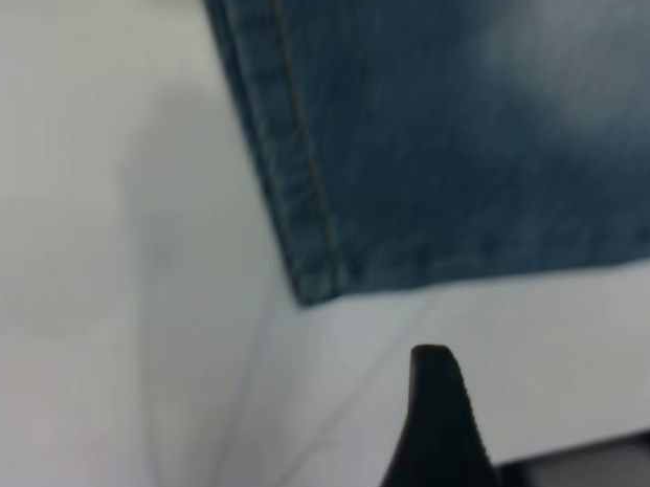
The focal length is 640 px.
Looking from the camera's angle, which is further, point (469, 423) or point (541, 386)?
point (541, 386)

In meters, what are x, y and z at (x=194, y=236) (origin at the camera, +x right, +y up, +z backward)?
(-0.054, 0.003, -0.267)

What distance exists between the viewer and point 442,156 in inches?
10.44

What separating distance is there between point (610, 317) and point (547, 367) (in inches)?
1.50

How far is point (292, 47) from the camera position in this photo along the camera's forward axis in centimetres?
24.2

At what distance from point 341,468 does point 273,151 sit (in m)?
0.161

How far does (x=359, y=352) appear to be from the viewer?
0.969 feet

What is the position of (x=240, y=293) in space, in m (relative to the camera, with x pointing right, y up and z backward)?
(-0.037, -0.022, -0.278)

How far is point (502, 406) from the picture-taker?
319 millimetres

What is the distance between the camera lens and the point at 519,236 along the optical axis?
11.22 inches

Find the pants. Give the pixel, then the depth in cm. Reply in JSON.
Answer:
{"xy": [305, 233], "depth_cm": 26.8}

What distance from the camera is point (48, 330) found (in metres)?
0.271

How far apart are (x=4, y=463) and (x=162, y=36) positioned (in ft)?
0.654

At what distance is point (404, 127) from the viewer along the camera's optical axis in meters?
0.257

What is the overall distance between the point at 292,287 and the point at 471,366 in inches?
3.81

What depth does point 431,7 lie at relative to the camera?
0.800 ft

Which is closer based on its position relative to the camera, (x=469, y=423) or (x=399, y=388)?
(x=469, y=423)
